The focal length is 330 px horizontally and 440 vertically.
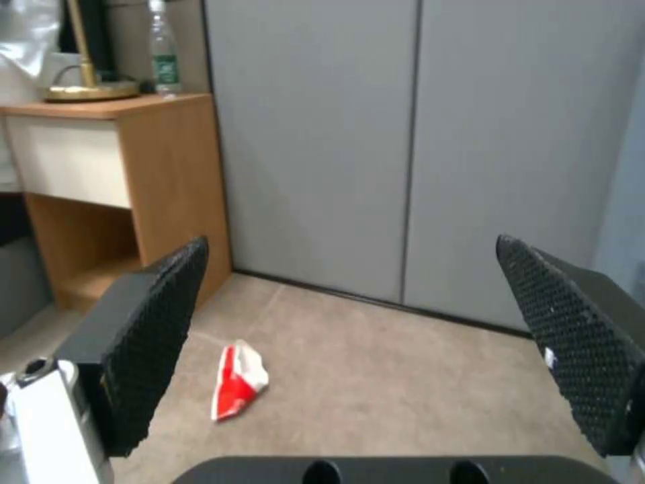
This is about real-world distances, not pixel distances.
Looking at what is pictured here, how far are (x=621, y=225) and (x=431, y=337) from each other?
0.423 metres

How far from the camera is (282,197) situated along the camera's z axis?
969 millimetres

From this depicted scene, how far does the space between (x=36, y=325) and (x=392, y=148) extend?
105.3cm

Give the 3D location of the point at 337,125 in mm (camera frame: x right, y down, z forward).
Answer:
(41, -224, 842)

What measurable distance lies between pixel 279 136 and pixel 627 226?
0.770m

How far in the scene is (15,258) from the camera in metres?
0.883

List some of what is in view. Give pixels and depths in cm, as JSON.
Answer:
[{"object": "crushed red-and-white cup", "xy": [238, 380], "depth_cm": 70.1}, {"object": "wooden nightstand", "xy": [113, 167], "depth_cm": 72.1}]

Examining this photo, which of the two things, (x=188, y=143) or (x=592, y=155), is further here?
(x=188, y=143)

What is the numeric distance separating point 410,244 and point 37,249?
1.061 m

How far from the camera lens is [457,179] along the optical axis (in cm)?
77.0

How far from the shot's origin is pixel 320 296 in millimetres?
996

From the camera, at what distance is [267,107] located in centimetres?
89.9

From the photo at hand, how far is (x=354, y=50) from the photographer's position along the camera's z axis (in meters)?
0.769

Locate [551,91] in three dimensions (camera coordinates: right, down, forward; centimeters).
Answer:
(46.2, -22.6, 64.6)

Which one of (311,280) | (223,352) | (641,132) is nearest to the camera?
(641,132)

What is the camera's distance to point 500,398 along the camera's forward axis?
685 mm

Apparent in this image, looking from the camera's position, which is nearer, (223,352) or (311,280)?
(223,352)

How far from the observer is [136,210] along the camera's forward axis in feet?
2.446
